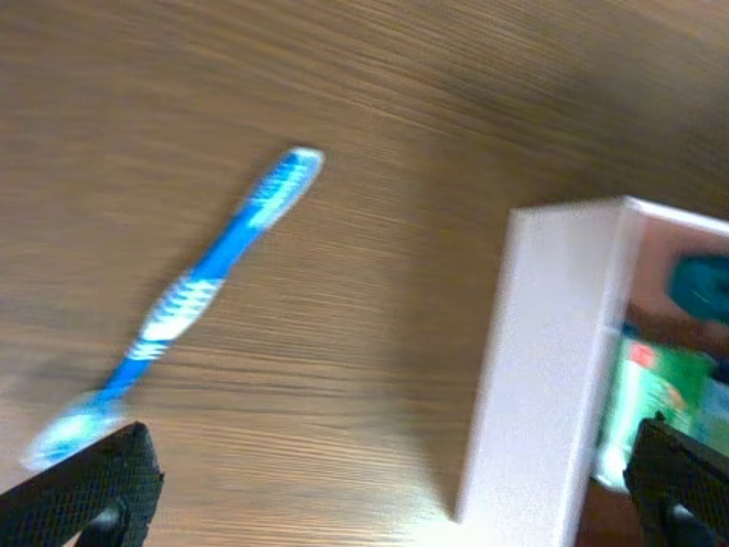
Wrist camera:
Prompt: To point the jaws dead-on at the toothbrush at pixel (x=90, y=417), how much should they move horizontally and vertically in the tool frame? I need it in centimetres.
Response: Move 14.7 centimetres to the left and 9.2 centimetres down.

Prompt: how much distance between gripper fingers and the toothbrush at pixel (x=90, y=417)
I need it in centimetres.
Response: Looks like 20.5 centimetres.

